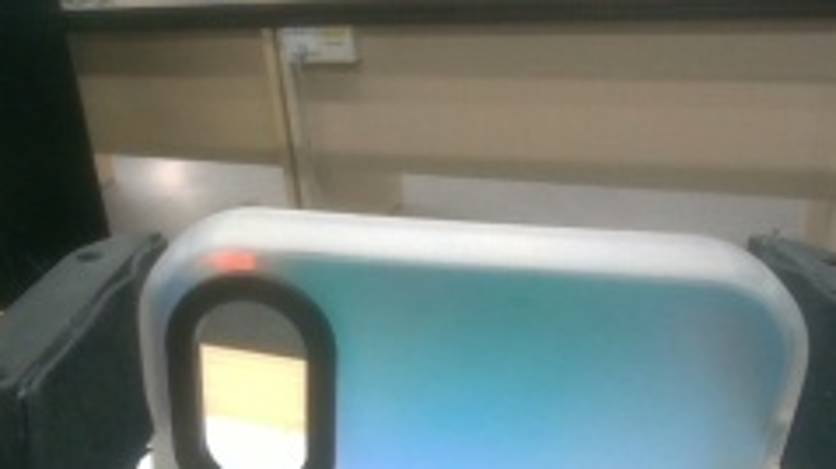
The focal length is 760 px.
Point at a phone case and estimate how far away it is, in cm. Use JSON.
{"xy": [554, 372], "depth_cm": 7.4}
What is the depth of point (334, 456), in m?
0.08
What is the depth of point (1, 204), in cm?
152.6
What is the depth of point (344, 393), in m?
0.08
